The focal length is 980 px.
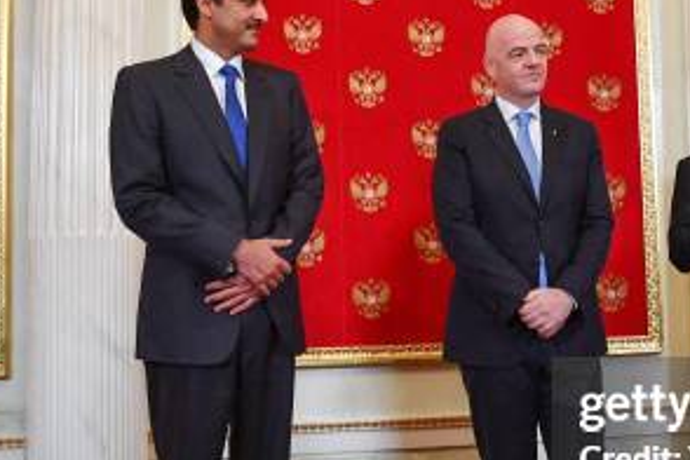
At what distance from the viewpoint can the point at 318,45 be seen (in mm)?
3728

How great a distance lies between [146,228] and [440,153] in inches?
32.7

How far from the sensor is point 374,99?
147 inches

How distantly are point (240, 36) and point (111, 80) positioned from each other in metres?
1.08

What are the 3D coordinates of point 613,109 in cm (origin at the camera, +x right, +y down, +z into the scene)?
(108, -48, 388)

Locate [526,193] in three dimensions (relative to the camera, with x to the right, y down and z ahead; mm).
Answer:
(469, -94, 2507)

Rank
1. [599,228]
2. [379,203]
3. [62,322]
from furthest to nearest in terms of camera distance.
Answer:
[379,203] → [62,322] → [599,228]

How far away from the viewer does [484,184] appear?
2531mm

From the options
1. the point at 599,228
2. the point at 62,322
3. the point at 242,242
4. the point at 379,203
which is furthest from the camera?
the point at 379,203

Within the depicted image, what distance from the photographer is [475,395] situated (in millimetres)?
2498

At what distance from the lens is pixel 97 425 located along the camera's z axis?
3100 millimetres

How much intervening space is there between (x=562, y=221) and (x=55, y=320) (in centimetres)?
161

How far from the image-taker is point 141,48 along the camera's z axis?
3.35m

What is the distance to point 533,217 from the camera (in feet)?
8.21

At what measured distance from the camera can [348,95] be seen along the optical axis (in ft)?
12.2

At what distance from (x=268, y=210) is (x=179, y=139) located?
254 millimetres

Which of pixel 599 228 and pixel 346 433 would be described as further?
pixel 346 433

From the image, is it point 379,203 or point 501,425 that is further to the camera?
point 379,203

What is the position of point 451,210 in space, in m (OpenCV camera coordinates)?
(0.28, -0.05, 2.53)

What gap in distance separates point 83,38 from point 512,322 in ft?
5.60

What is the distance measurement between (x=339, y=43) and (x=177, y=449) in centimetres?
200

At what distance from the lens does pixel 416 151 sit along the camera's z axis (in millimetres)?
3735
